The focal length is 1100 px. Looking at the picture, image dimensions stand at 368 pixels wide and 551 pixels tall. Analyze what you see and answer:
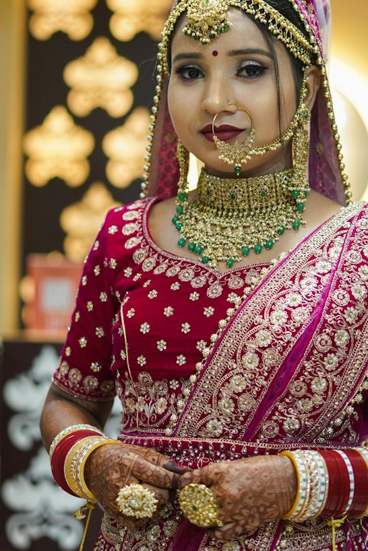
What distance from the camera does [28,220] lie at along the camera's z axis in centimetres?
486

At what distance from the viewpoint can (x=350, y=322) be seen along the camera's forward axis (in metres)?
1.22

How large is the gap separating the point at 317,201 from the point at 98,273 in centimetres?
29

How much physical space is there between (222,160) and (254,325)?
7.6 inches

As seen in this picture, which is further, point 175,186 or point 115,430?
point 115,430

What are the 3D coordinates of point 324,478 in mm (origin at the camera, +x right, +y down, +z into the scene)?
(144, 208, 1139)

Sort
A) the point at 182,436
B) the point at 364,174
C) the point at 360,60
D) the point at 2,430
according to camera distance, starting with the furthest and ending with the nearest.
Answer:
the point at 360,60, the point at 2,430, the point at 364,174, the point at 182,436

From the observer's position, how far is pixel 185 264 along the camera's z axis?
1.30 meters

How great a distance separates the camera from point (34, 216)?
4.86m

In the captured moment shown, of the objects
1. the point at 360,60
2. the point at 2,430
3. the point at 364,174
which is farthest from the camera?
the point at 360,60

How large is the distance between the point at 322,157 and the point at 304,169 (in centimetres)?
7

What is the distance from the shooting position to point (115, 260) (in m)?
1.36

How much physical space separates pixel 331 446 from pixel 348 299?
6.6 inches

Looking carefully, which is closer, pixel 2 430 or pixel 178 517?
pixel 178 517

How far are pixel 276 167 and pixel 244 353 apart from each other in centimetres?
25

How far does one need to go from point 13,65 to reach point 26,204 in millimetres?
614

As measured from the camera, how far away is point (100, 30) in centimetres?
483

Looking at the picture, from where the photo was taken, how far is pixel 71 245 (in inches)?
191

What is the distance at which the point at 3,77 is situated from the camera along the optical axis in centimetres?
466

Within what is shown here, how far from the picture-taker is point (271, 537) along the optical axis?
1.21m

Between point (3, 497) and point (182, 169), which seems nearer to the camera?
point (182, 169)

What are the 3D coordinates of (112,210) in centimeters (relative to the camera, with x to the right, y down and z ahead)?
(-9, -9, 145)

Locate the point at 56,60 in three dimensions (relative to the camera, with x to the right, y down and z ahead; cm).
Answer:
(-56, -95, 483)
